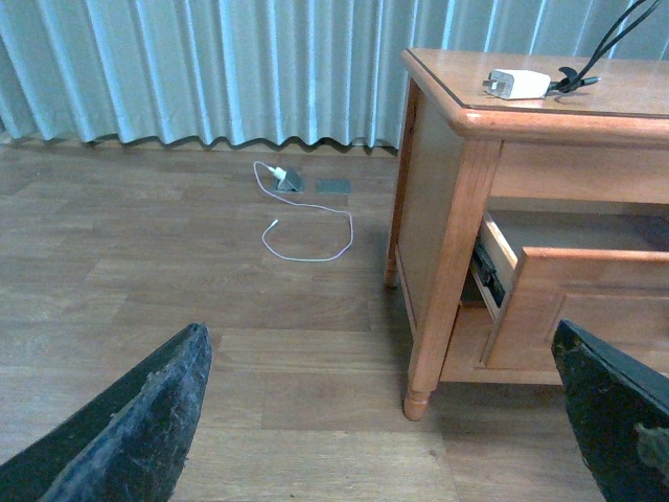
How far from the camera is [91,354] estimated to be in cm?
79.4

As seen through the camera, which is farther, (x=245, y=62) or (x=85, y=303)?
(x=245, y=62)

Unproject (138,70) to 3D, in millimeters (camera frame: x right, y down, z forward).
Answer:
(-735, -702, 1555)

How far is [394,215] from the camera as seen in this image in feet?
2.886

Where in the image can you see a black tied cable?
(574, 78)

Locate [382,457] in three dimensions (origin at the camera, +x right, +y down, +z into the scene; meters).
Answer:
(0.074, 0.307, 0.637)

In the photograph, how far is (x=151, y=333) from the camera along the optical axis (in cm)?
84.4

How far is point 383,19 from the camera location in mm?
1490

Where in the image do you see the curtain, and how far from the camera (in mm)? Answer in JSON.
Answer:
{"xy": [210, 68], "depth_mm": 1557}

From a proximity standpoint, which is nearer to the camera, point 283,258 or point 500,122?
point 500,122

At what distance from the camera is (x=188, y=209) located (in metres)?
1.279

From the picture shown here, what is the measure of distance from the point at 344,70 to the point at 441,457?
1.395m

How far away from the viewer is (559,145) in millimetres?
407

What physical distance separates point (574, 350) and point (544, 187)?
0.392 m

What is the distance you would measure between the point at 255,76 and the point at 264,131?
0.212 m

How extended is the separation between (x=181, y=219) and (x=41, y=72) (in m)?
0.944

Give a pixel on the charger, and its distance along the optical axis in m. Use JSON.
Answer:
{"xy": [514, 85], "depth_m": 0.399}

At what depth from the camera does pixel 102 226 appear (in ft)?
3.860

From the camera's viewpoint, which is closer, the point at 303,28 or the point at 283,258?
the point at 283,258

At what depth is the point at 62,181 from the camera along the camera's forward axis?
1414 millimetres
